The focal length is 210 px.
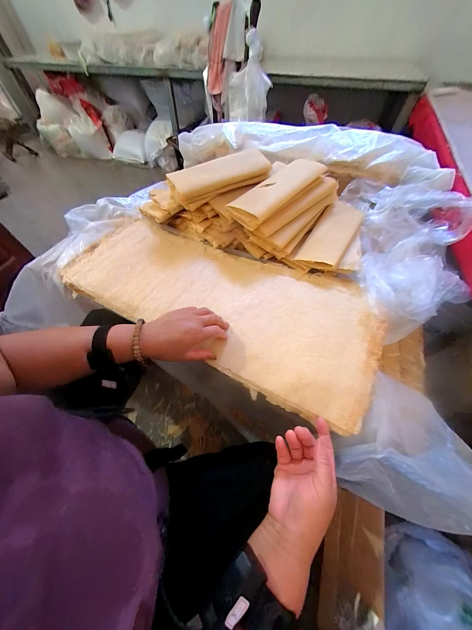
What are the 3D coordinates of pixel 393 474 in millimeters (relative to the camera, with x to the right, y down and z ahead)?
(193, 196, 254)

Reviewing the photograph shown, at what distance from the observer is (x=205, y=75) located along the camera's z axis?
55.54 inches

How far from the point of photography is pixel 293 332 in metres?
0.42

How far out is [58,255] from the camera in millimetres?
585

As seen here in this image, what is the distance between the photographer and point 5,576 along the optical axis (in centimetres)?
13.6

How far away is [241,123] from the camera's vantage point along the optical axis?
859 millimetres

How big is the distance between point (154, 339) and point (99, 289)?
257 mm

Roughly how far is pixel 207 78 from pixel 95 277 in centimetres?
185.5

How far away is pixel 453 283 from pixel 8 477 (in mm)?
724

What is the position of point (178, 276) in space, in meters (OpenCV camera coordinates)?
(-0.144, -0.097, 0.520)

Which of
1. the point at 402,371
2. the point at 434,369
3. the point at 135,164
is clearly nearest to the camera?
the point at 402,371

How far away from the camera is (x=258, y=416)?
0.62 meters

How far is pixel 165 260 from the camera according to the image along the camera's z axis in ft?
1.83

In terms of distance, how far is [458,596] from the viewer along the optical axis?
34.5 cm

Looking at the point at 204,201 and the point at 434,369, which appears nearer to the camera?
the point at 204,201

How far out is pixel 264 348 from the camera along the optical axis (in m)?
0.40

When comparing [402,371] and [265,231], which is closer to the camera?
[402,371]

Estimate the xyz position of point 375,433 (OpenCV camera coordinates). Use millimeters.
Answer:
(205, 174, 306)

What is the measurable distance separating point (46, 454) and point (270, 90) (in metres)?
1.87

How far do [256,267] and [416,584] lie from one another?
685mm

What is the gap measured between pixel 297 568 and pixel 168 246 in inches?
25.70

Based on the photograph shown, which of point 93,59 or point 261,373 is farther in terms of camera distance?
point 93,59

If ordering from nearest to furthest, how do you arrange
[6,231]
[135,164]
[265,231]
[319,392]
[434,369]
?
[319,392] < [265,231] < [434,369] < [6,231] < [135,164]
